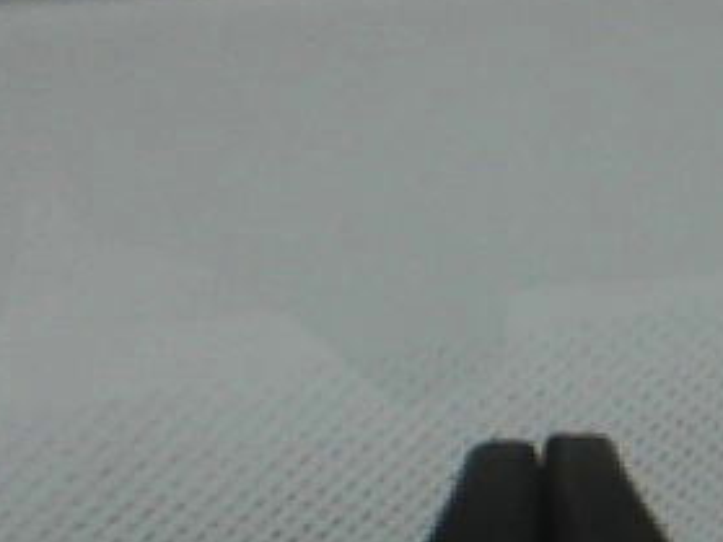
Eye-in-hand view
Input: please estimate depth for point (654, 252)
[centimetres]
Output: Around 14.3 centimetres.
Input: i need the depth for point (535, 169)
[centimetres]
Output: Around 13.6 centimetres.
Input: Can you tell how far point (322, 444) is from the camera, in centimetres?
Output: Around 15.0 centimetres.
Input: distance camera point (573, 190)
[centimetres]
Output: Around 13.8 centimetres.
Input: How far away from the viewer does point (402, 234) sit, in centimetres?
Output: Around 13.9 centimetres.
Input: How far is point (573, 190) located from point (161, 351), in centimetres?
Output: Around 4.8 centimetres.
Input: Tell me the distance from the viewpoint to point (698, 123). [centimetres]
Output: Around 13.6 centimetres.
